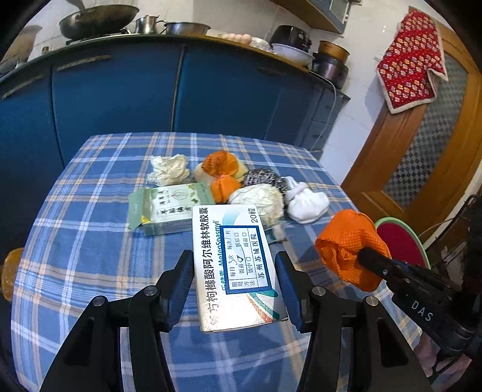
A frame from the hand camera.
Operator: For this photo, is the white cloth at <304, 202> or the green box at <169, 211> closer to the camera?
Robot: The green box
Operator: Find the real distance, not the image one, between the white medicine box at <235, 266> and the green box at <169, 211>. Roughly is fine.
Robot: Approximately 11 cm
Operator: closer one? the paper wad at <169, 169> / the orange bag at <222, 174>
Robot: The paper wad
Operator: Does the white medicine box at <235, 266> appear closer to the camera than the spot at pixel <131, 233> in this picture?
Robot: Yes
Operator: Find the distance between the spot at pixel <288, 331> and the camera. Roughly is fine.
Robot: Approximately 14 cm
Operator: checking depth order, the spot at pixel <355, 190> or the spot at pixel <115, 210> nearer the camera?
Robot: The spot at pixel <115, 210>
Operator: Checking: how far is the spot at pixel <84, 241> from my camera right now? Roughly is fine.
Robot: Approximately 16 cm
